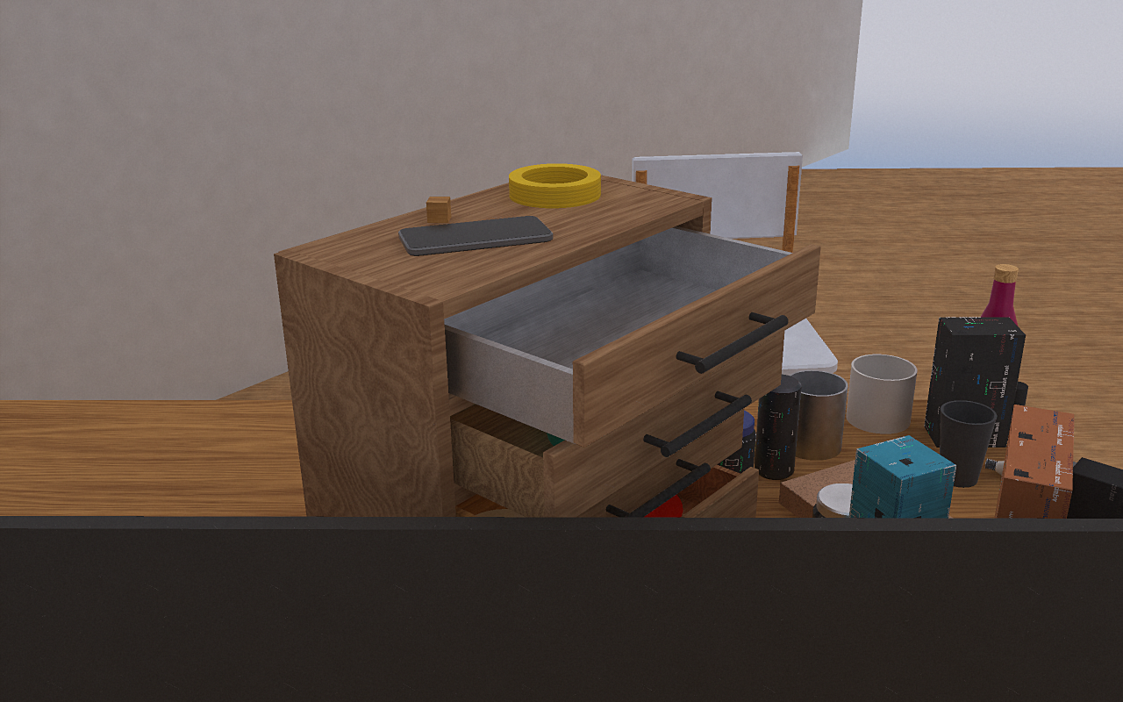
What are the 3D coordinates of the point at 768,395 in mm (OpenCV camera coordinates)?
(266, 57, 1395)

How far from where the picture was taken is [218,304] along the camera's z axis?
3.306m

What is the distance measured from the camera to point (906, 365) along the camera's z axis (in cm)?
158.2

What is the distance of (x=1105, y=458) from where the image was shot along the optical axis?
298.8cm

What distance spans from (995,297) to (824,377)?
0.263 meters

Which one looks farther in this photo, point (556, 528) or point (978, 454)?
point (978, 454)

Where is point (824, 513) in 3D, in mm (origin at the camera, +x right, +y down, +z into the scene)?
(288, 178, 1191)

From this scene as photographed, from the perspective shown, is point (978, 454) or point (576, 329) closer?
point (576, 329)

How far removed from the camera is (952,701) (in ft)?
3.263

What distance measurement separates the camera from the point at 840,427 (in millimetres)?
1483

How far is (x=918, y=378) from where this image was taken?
346.8cm

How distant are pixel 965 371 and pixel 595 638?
0.750m

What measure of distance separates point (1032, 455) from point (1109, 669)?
8.15 inches

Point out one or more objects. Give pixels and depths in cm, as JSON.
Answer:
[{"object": "can", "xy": [778, 430], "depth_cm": 140.8}, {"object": "cup", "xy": [966, 438], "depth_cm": 138.2}]

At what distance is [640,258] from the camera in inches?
50.75

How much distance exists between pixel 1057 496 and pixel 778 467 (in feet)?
1.470

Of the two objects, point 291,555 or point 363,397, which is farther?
point 363,397

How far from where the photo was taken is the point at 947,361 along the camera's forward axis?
4.826 ft
